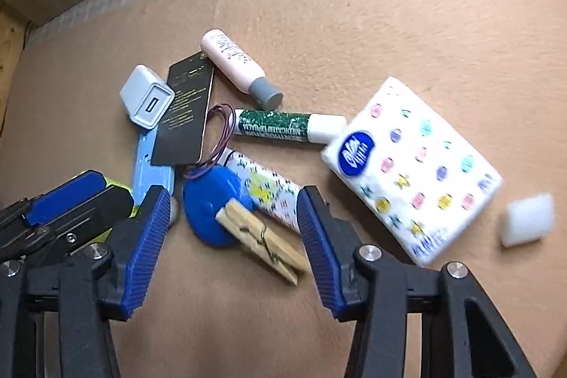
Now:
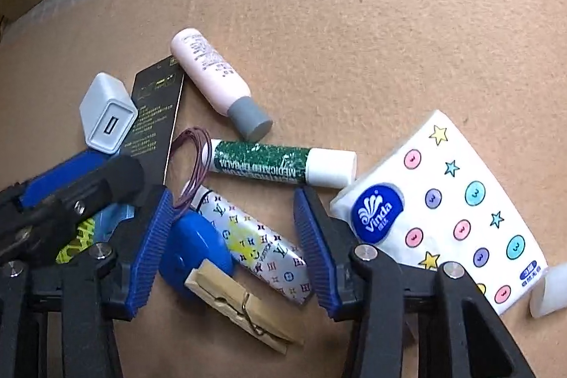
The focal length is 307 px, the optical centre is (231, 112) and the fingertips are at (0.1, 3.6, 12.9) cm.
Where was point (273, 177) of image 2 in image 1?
[283, 135]
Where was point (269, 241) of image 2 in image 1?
[282, 184]
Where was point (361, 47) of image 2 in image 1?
[348, 39]
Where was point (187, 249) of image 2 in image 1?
[216, 194]
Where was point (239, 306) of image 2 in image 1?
[259, 235]
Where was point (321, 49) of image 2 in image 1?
[318, 41]
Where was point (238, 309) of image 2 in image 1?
[258, 238]
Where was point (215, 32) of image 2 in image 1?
[236, 31]
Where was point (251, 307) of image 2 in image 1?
[268, 236]
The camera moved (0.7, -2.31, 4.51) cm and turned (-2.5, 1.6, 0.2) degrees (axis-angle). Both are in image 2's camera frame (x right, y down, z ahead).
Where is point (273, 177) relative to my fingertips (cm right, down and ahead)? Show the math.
Match in image 1: (283, 135)
Lens distortion: small
Corrected for the turn = (283, 135) rotated by (2.5, -1.6, -0.2) degrees = (274, 121)
Parallax in y = 121 − 177 = -56 px
Pixels from centre = 121 − 112 = 9 px
Depth = (focal length × move down − pixels from centre × move ahead) ÷ parallax = (307 × (-2.31) − 9 × 4.51) ÷ (-56) = (-709.17 − 40.59) ÷ (-56) = -749.76 ÷ (-56) = 13.4 cm
Right of the camera = (x − centre x) × depth ÷ focal length = (273 − 231) × 13.4 ÷ 307 = 1.8 cm
Down from the camera = (y − centre y) × depth ÷ focal length = (177 − 112) × 13.4 ÷ 307 = 2.8 cm
Offset = (right, down, depth) − fingertips = (1.8, 2.8, 13.4) − (0.1, 3.6, 12.9) = (1.7, -0.8, 0.5) cm
Between the fingers? maybe
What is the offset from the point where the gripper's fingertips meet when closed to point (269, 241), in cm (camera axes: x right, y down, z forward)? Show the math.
Match in image 1: (282, 184)
Lens distortion: too large to triangulate
Depth ≈ 12.3 cm
Right of the camera ≈ 1.7 cm
Down from the camera ≈ 5.6 cm
Offset = (right, down, depth) − fingertips = (1.7, 5.6, 12.3) − (0.1, 3.6, 12.9) = (1.6, 2.0, -0.6) cm
Between the fingers? maybe
